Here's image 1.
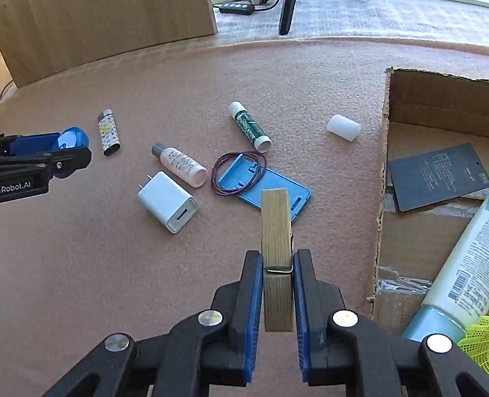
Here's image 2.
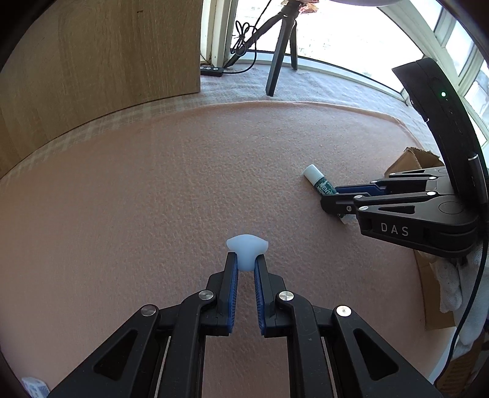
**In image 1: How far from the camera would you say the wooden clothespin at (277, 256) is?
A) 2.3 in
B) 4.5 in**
B

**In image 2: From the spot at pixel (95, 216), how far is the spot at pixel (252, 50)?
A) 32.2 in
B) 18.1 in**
B

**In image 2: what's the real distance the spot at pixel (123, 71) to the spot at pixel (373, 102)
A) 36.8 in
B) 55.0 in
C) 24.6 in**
C

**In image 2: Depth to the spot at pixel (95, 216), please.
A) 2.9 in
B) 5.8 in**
B

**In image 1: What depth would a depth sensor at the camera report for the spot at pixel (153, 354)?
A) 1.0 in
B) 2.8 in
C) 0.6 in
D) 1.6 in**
B

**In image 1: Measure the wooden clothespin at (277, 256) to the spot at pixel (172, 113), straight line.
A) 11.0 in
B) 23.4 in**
A

